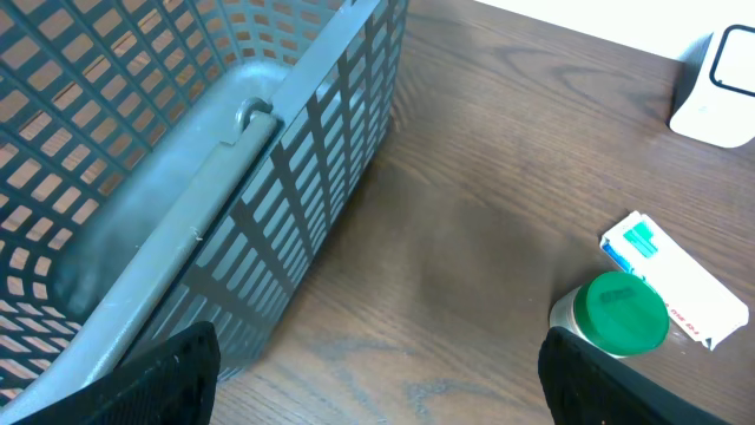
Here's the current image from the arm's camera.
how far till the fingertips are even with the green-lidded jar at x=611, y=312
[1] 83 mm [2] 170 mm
2
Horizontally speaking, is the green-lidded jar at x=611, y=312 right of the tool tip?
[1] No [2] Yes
2
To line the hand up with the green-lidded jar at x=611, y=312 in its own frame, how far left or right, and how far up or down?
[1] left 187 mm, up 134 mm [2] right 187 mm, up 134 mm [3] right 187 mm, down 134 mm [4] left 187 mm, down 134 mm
3
